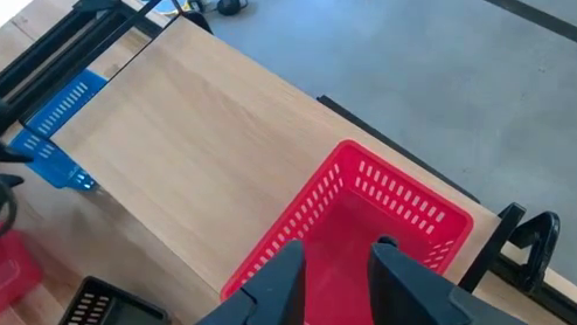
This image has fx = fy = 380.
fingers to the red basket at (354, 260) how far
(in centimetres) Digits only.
21.3
